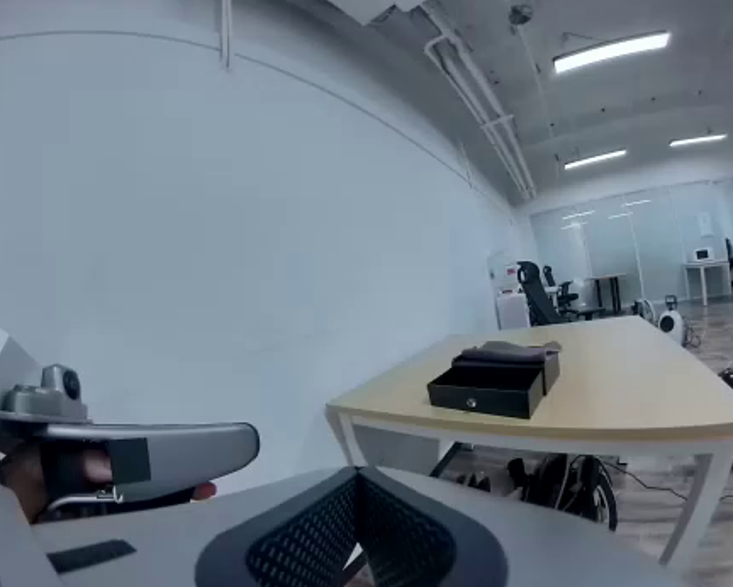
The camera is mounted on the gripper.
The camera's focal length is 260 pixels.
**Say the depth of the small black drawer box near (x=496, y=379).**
53.1 cm.

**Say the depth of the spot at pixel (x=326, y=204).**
96.1 cm.

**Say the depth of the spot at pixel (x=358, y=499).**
8.6 cm.

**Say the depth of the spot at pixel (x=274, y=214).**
78.8 cm.

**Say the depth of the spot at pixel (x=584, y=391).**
38.6 cm.

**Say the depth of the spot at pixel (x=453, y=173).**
210.6 cm.

